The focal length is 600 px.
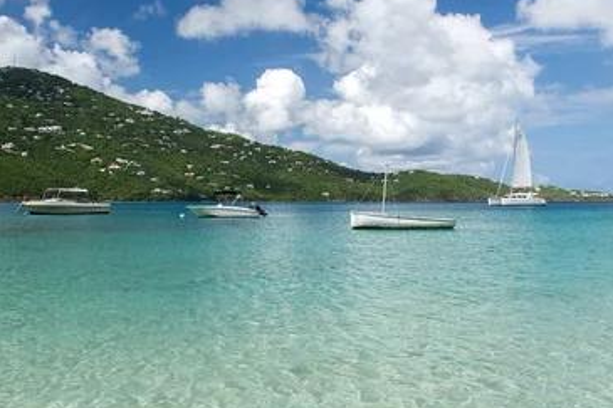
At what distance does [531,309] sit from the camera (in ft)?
76.1

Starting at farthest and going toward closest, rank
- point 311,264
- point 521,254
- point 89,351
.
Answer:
point 521,254
point 311,264
point 89,351

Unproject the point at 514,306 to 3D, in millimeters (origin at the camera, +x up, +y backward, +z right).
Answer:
(-3965, -23850, 7975)

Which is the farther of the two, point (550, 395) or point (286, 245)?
point (286, 245)

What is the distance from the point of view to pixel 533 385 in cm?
1364

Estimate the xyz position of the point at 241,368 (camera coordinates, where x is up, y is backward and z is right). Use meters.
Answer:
(-4.03, -14.58, -1.62)

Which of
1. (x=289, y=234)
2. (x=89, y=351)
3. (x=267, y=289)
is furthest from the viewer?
(x=289, y=234)

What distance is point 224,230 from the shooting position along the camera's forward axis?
246 feet

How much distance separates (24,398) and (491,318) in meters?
15.4

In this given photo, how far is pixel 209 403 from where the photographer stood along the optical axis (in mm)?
11995

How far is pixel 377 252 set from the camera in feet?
155

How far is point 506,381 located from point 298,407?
198 inches

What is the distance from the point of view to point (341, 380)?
13.7 m

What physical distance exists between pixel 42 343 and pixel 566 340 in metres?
15.2

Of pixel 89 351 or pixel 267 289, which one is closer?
pixel 89 351

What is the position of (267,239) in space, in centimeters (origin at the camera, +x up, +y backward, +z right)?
(-367, -6167, -406)

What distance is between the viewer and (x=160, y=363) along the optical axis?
14.8m

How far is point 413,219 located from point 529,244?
892 inches

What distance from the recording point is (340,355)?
15.9 m

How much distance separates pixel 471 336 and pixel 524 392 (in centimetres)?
521

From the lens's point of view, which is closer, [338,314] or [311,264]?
[338,314]

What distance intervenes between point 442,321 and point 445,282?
10.1 m

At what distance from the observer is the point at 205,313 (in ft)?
71.2
